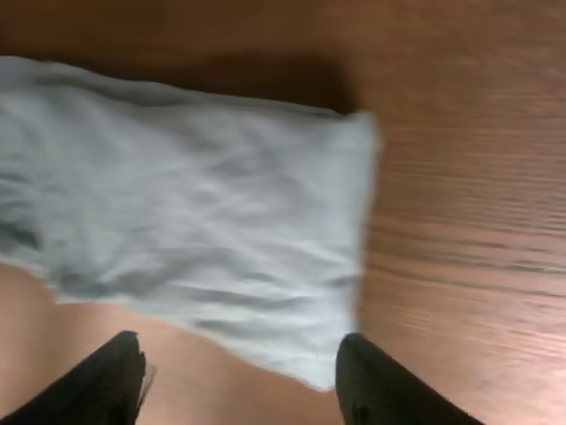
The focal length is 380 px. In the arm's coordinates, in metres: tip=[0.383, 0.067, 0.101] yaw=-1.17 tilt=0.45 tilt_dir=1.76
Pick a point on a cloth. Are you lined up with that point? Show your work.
Cloth: at (175, 198)
Going straight down, the gripper lands at: (329, 221)
Gap right in the picture: about -0.083 m
Gap up in the picture: about 0.001 m
Picture right, in the arm's axes = (cos(yaw), sin(yaw)) = (cos(-1.17), sin(-1.17)) = (0.390, -0.921)
Picture up, in the arm's axes = (-sin(yaw), cos(yaw)) = (0.921, 0.390)
Move = gap right * picture right + gap up * picture up = -0.083 * (0.390, -0.921) + 0.001 * (0.921, 0.390) = (-0.031, 0.077) m
Goal = tip + move = (0.383, 0.067) + (-0.031, 0.077) = (0.352, 0.144) m
Distance to move = sqrt((-0.031)^2 + 0.077^2) = 0.083 m
Lined up (within 0.02 m)? 0.083 >= 0.02, so no
